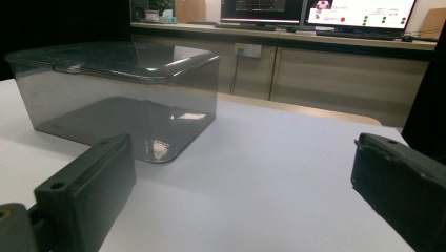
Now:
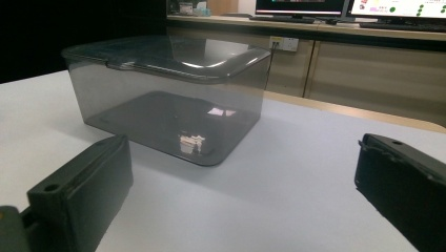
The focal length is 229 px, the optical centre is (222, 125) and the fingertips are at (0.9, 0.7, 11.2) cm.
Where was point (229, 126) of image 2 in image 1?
[180, 125]
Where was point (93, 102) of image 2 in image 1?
[42, 108]
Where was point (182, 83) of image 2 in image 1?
[129, 84]
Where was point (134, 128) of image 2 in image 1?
[88, 132]
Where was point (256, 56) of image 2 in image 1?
[204, 58]
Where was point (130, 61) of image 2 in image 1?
[78, 64]
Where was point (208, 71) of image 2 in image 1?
[155, 73]
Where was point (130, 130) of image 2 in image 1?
[85, 134]
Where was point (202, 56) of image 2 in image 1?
[151, 59]
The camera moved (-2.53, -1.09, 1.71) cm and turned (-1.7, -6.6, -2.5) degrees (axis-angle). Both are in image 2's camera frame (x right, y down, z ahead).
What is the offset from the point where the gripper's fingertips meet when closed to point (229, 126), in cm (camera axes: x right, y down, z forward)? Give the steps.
Match in image 1: (180, 125)
Lens distortion: small
Without the rotation = (180, 125) rotated by (1.7, 6.6, 2.5) degrees = (207, 117)
Parallax in x = 207 - 229 = -22 px
Pixels from centre = 207 - 222 = -15 px
Depth = (focal length * move right - pixels from centre * move ahead) / parallax = (229 * (-2.53) - (-15) * 1.71) / (-22) = (-579.37 - (-25.65)) / (-22) = -553.72 / (-22) = 25.2 cm
Right of the camera = (x - centre x) * depth / focal length = (229 - 222) * 25.2 / 229 = 0.8 cm
Down from the camera = (y - centre y) * depth / focal length = (126 - 125) * 25.2 / 229 = 0.1 cm
Offset = (right, down, depth) - fingertips = (0.8, 0.1, 25.2) - (0.9, 0.7, 11.2) = (-0.1, -0.6, 14.0) cm
Between the fingers? no
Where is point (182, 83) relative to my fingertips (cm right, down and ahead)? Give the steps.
Match in image 1: (129, 84)
Lens distortion: small
Without the rotation = (129, 84) rotated by (1.7, 6.6, 2.5) degrees = (160, 75)
Parallax in x = 160 - 182 = -22 px
Pixels from centre = 160 - 222 = -62 px
Depth = (focal length * move right - pixels from centre * move ahead) / parallax = (229 * (-2.53) - (-62) * 1.71) / (-22) = (-579.37 - (-106.02)) / (-22) = -473.35 / (-22) = 21.5 cm
Right of the camera = (x - centre x) * depth / focal length = (182 - 222) * 21.5 / 229 = -3.8 cm
Down from the camera = (y - centre y) * depth / focal length = (83 - 125) * 21.5 / 229 = -3.9 cm
Offset = (right, down, depth) - fingertips = (-3.8, -3.9, 21.5) - (0.9, 0.7, 11.2) = (-4.7, -4.6, 10.3) cm
Between the fingers? no
